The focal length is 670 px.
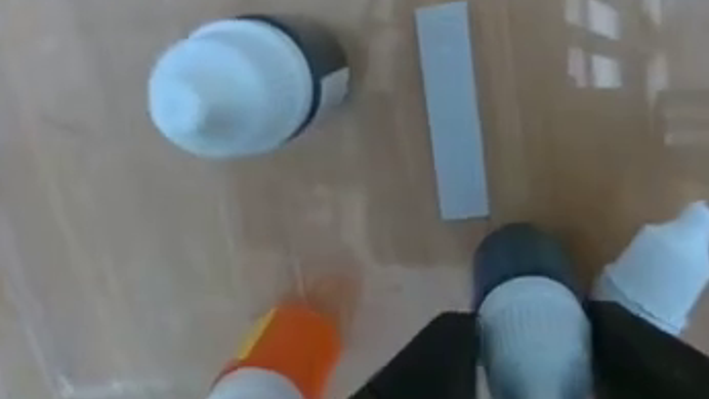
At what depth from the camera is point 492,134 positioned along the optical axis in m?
0.120

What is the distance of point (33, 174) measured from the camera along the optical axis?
139mm

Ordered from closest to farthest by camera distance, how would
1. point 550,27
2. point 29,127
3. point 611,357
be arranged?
point 611,357 → point 550,27 → point 29,127

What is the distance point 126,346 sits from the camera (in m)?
0.145

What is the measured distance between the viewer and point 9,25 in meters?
0.131

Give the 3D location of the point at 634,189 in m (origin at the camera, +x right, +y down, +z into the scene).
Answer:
(0.053, -0.002, 0.118)

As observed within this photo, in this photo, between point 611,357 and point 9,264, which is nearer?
point 611,357

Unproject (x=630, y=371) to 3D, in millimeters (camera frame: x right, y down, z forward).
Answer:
(35, 22, 80)

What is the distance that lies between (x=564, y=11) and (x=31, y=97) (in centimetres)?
9.9

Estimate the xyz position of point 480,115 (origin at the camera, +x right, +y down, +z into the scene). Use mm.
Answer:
(23, -15, 120)

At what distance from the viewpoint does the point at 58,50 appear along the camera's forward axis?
0.131 m

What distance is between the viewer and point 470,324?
0.303ft

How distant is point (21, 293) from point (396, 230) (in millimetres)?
78

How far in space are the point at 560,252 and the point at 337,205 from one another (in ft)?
0.141

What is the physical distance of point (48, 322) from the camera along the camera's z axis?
14.7 cm

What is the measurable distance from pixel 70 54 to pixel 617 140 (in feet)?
0.333

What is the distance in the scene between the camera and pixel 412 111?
122 mm

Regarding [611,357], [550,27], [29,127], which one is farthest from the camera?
[29,127]

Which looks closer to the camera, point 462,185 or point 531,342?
point 531,342

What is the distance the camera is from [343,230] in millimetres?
130

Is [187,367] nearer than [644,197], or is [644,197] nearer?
[644,197]

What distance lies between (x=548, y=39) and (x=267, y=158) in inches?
2.21

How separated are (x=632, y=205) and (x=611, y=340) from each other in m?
0.041
